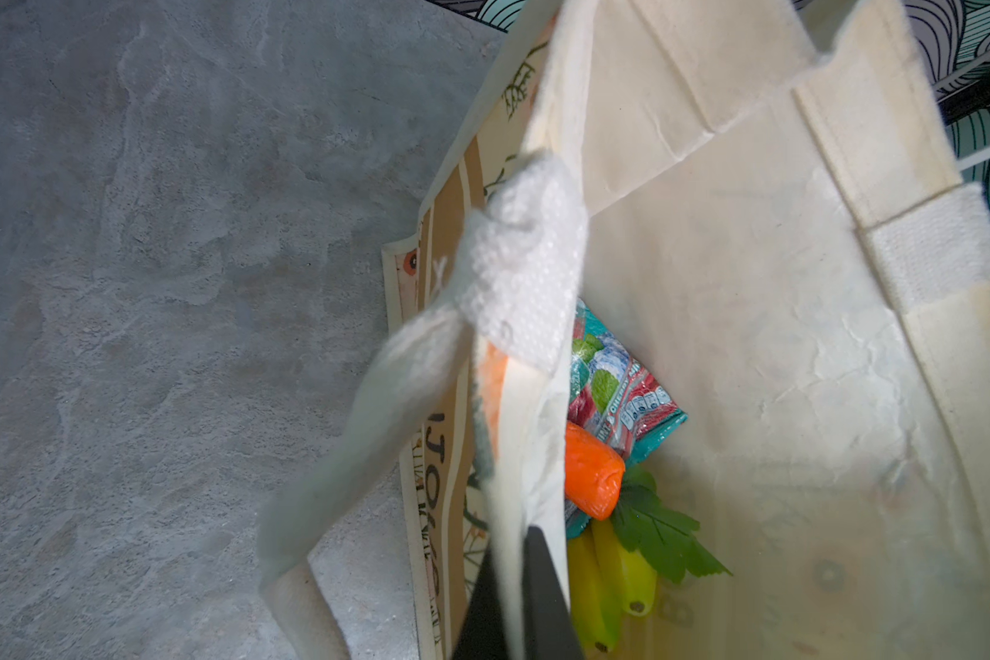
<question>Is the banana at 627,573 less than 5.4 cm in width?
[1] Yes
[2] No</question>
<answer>[1]</answer>
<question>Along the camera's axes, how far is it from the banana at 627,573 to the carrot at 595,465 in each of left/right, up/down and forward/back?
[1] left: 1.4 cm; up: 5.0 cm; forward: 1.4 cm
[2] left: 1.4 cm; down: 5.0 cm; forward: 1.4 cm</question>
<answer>[1]</answer>
